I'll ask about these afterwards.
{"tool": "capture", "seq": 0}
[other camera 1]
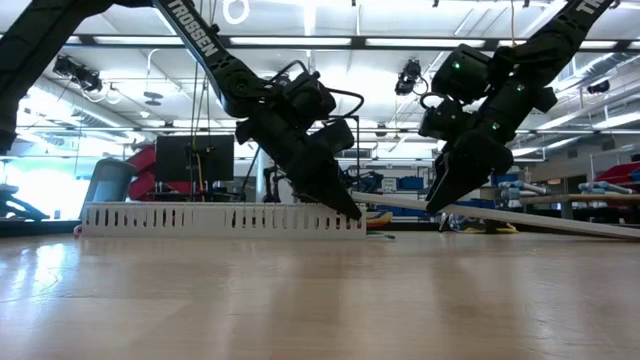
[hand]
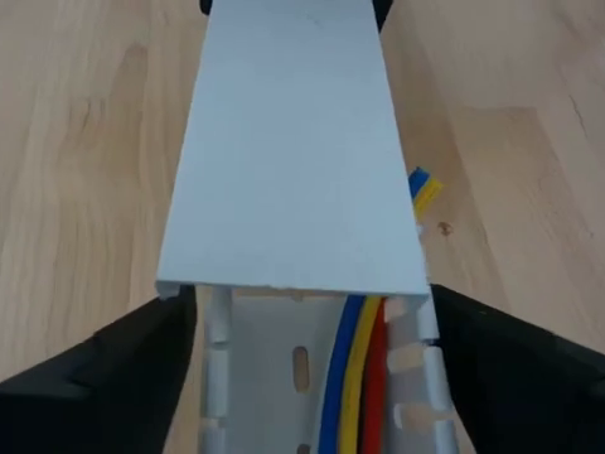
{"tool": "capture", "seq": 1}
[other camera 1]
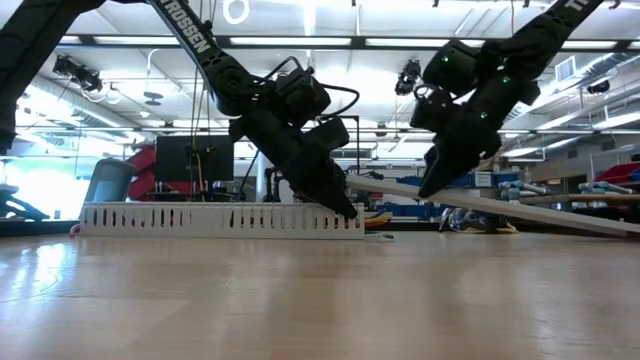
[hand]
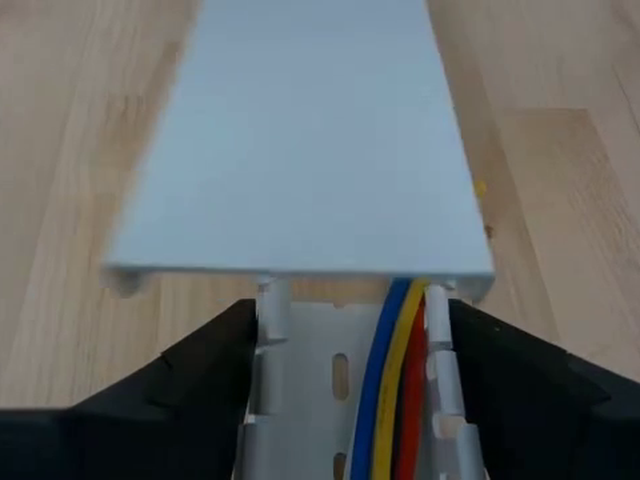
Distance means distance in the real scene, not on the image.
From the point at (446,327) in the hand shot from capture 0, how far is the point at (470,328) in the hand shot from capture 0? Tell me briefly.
Straight line: 0.9 cm.

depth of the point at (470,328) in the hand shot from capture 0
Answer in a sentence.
That's 8.7 cm.

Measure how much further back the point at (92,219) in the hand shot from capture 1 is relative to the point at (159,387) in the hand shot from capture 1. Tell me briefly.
Just about 8.1 cm.

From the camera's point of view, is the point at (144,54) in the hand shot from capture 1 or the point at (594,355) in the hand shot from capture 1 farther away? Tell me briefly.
The point at (144,54) in the hand shot from capture 1.

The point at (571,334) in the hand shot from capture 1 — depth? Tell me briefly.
Estimated at 13.7 cm.

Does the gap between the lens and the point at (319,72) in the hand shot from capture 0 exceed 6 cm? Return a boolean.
true

